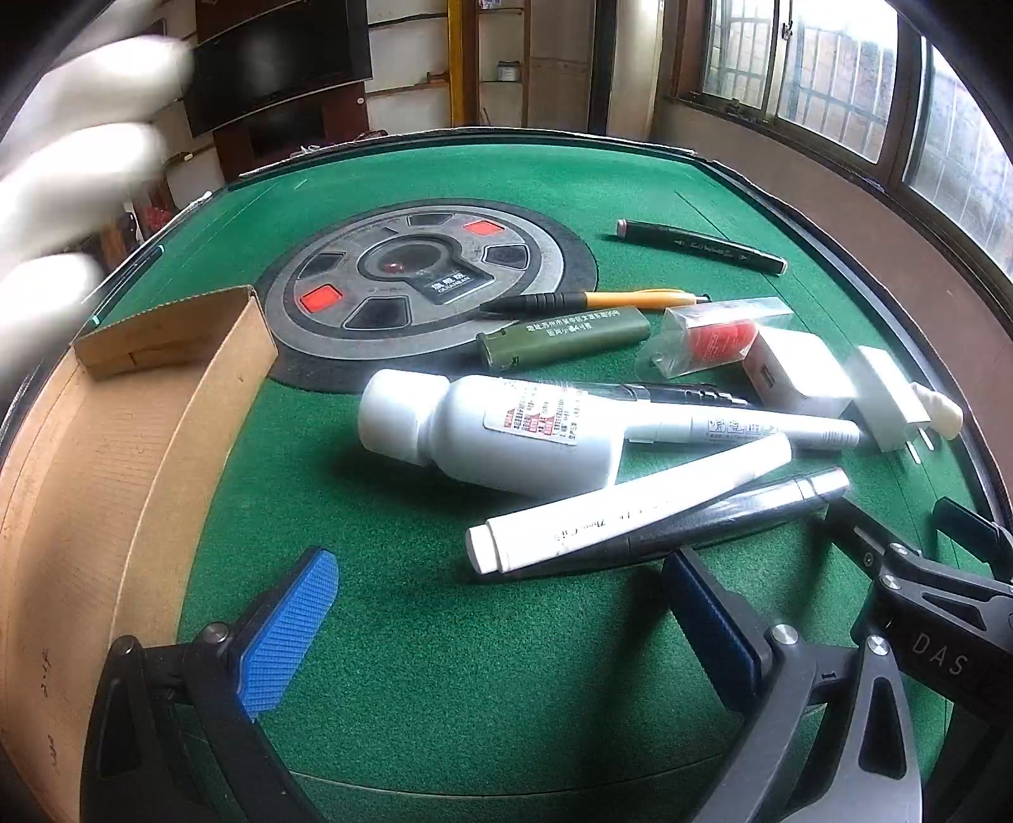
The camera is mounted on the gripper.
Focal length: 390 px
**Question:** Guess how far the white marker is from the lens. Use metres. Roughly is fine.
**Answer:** ~0.09 meters

